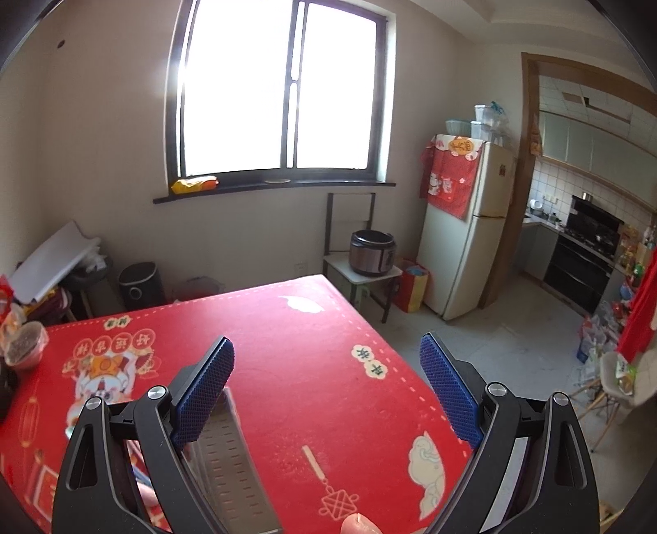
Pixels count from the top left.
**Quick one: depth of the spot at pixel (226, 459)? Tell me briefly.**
Somewhere near 316 millimetres.

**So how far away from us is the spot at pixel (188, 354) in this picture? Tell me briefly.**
Looks like 515 millimetres.

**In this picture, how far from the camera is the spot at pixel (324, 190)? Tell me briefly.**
It's 1503 millimetres away.

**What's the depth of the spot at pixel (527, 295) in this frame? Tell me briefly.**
Its depth is about 2208 millimetres.

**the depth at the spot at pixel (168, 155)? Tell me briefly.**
That's 1053 millimetres.

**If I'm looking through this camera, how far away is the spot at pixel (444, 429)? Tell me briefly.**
Its depth is about 378 millimetres.

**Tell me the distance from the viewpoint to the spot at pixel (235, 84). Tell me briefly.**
Roughly 1073 millimetres.

